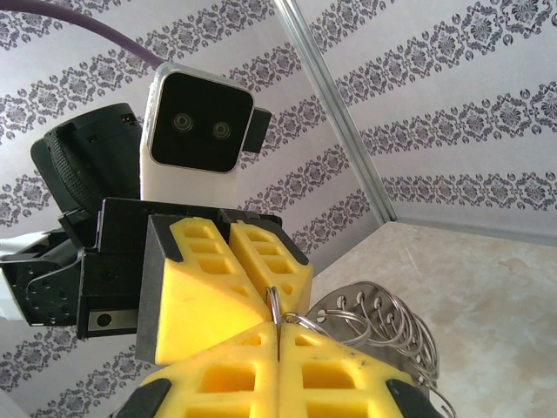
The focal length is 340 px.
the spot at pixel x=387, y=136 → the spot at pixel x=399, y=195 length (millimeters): 164
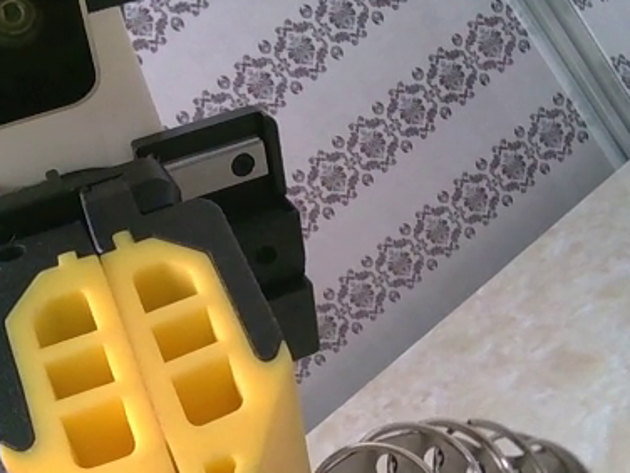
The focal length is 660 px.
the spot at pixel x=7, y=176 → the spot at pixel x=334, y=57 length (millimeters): 666
